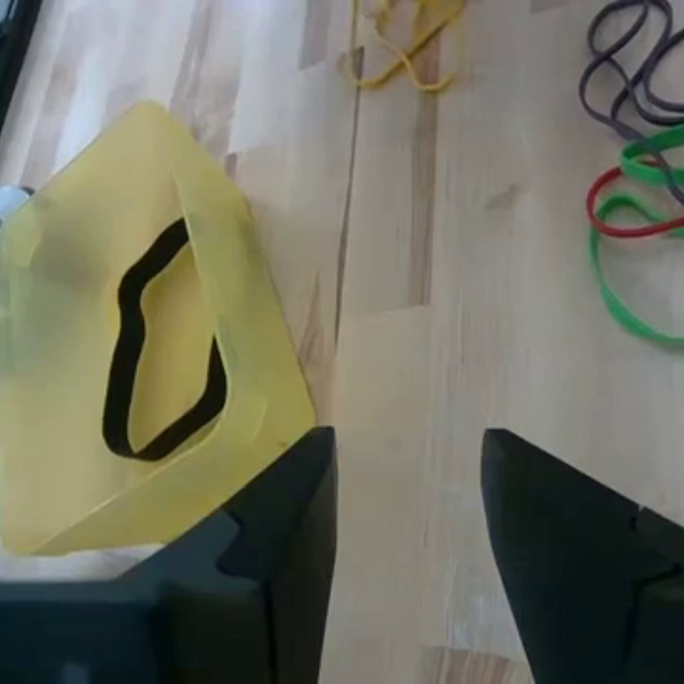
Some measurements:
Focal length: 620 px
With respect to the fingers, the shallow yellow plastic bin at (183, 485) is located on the left.
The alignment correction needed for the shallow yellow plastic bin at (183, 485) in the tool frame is 7.4 cm to the left and 6.9 cm down.
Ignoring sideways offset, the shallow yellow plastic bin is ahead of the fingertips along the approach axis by 9.8 cm.
